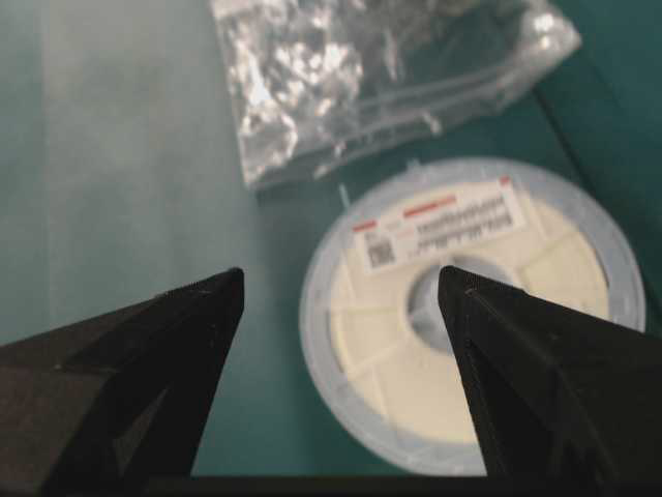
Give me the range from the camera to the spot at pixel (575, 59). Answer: 41.0cm, roughly.
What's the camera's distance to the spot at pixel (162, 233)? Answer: The camera is 43.2cm from the spot at pixel (162, 233).
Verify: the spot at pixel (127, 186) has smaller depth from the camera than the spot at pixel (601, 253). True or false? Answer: False.
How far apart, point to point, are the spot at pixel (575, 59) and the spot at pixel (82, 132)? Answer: Estimated: 34.4cm.
